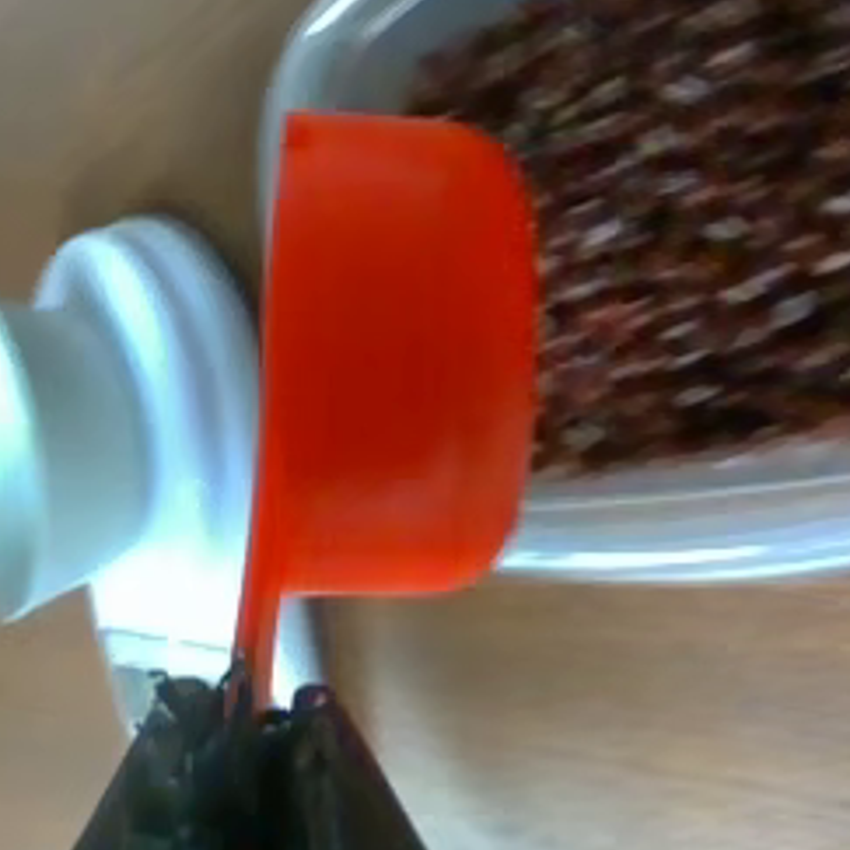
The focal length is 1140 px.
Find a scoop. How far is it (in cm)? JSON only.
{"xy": [400, 267], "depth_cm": 10.9}
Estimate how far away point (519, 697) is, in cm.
30.9
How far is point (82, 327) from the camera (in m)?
0.407
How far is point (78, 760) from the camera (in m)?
0.615
